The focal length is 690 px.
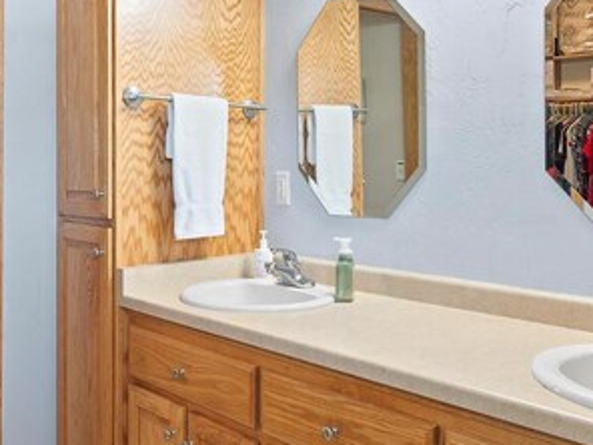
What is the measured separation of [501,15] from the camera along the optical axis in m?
1.74

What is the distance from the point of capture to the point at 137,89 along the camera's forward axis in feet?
7.18

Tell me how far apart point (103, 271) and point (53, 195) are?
0.46 metres

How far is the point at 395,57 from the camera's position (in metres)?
2.03

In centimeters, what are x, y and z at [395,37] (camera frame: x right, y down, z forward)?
(30, -56, 203)

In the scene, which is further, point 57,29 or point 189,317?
point 57,29

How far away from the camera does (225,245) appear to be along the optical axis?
2.46 metres

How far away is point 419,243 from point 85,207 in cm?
109

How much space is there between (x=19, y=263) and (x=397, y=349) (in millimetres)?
1545

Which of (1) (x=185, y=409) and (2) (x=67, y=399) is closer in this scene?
(1) (x=185, y=409)

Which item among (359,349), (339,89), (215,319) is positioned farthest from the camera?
(339,89)

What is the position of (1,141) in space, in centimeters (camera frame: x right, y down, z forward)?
(-98, -28, 242)

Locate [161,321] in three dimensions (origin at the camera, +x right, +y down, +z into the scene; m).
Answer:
(-0.38, 0.28, 2.04)

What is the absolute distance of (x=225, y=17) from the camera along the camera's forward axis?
240 cm

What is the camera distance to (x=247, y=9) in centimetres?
246

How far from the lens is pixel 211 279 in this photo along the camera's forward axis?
2.40m

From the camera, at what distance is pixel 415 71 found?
6.48ft

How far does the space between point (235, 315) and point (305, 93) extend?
88 cm

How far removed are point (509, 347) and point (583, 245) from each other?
34cm

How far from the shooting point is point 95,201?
2262 mm

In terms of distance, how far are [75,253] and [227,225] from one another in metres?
0.51

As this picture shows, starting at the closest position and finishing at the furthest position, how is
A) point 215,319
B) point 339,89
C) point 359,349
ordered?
point 359,349 < point 215,319 < point 339,89

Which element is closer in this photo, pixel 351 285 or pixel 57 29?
pixel 351 285
